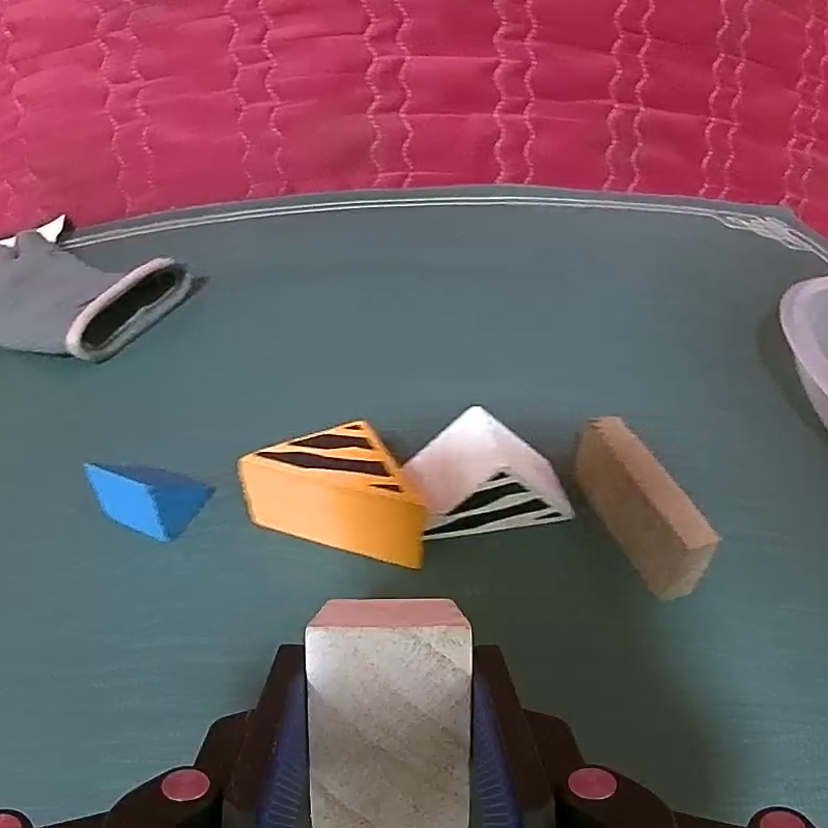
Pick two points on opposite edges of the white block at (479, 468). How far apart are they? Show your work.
Actual span ≈ 3.9 cm
Endpoints: (462, 413), (500, 530)
Apparent span = √((500 - 462)² + (530 - 413)²) = 123 px
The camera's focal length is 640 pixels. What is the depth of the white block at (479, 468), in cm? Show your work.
Depth = focal length · actual span / apparent span = 640 · 3.9 / 123 = 20.3 cm
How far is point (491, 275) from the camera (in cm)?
33.9
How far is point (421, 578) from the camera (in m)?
0.190
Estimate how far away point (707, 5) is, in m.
0.360
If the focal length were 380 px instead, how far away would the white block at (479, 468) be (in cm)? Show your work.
Depth = focal length · actual span / apparent span = 380 · 3.9 / 123 = 12.0 cm
